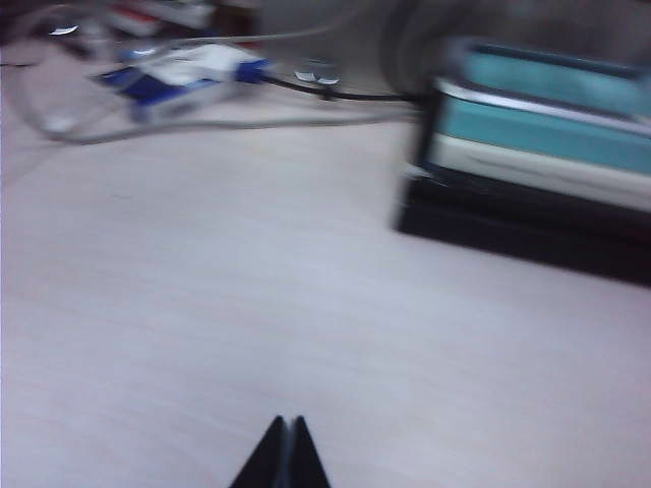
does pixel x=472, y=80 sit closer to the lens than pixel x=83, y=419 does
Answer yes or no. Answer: no
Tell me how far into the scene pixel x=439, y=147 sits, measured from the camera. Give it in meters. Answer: 0.378m
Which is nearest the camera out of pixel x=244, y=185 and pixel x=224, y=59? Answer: pixel x=244, y=185
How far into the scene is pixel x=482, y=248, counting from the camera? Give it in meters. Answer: 0.383m
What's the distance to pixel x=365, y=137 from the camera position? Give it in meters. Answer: 0.513m
